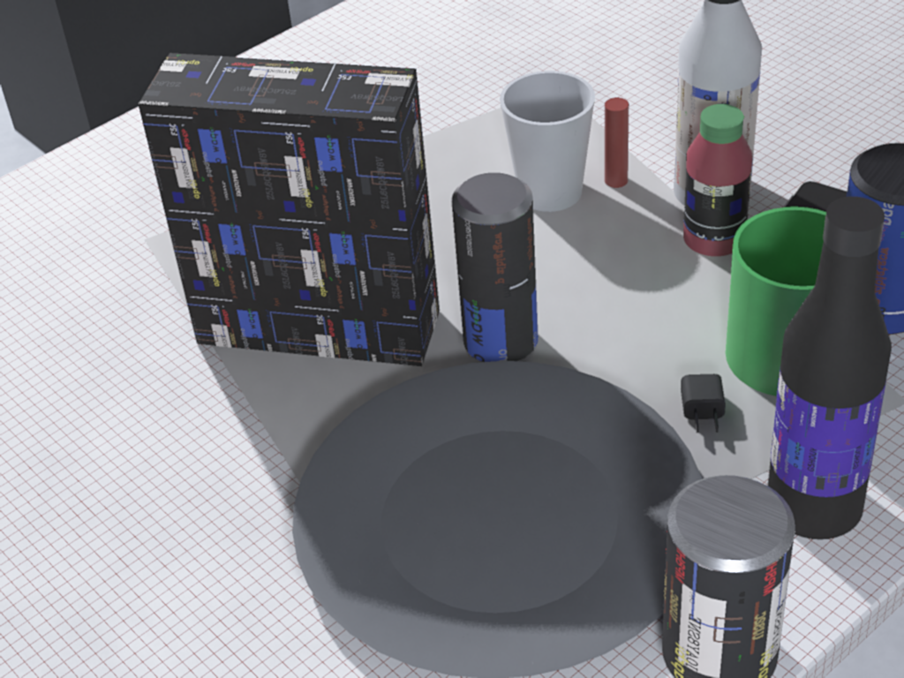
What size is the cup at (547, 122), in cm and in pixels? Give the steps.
Actual span ≈ 10.7 cm
Endpoints: (547, 71), (547, 211)
Span in pixels = 211 − 71 = 140 px
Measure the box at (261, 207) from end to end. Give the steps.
Actual span ≈ 17.9 cm
Endpoints: (162, 201), (430, 218)
Span in pixels = √((430 − 162)² + (218 − 201)²) = 269 px
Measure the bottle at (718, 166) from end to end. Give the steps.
Actual span ≈ 11.5 cm
Endpoints: (712, 255), (723, 104)
Span in pixels = √((723 − 712)² + (255 − 104)²) = 151 px
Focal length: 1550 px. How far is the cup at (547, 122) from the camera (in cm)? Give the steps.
Distance from the camera = focal length × actual span ÷ span in pixels = 1550 × 10.7 ÷ 140 = 118.5 cm
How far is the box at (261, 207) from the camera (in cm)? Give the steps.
Distance from the camera = focal length × actual span ÷ span in pixels = 1550 × 17.9 ÷ 269 = 103.1 cm
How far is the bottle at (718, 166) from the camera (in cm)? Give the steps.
Distance from the camera = focal length × actual span ÷ span in pixels = 1550 × 11.5 ÷ 151 = 118.0 cm
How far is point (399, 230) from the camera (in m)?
1.003
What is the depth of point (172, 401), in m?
1.078
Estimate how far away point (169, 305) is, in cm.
115.3
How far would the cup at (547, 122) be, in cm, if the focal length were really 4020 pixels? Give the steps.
Distance from the camera = focal length × actual span ÷ span in pixels = 4020 × 10.7 ÷ 140 = 307.2 cm
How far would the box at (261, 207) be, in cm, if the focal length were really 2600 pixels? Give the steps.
Distance from the camera = focal length × actual span ÷ span in pixels = 2600 × 17.9 ÷ 269 = 173.0 cm
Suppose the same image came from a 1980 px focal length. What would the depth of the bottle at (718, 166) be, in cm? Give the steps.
Distance from the camera = focal length × actual span ÷ span in pixels = 1980 × 11.5 ÷ 151 = 150.8 cm
